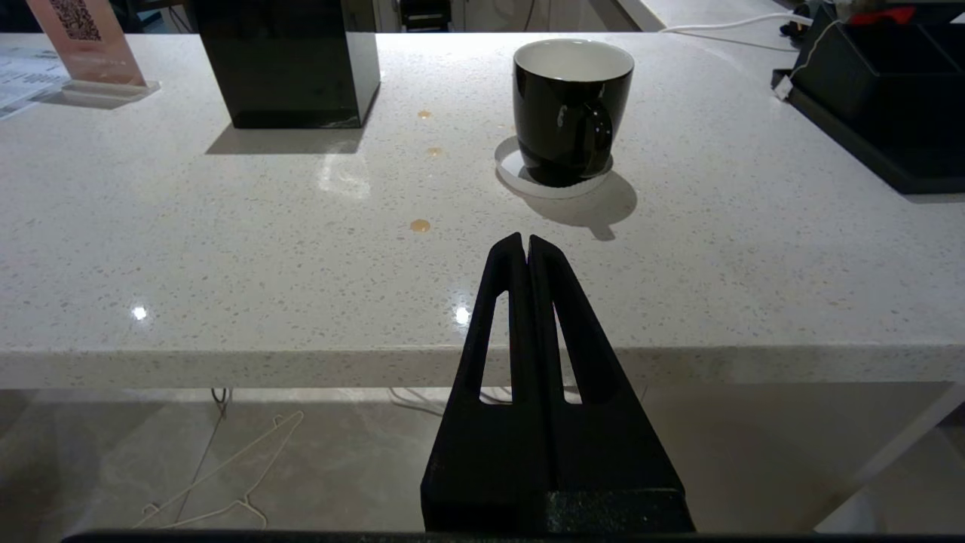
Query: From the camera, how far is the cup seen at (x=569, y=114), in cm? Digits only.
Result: 35.1
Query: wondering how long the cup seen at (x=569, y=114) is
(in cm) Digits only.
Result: 12.1
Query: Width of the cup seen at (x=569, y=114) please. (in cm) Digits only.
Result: 8.3
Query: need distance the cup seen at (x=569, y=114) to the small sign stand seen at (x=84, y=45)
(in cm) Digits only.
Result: 55.0
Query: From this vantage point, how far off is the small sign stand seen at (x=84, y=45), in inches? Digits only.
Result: 21.1
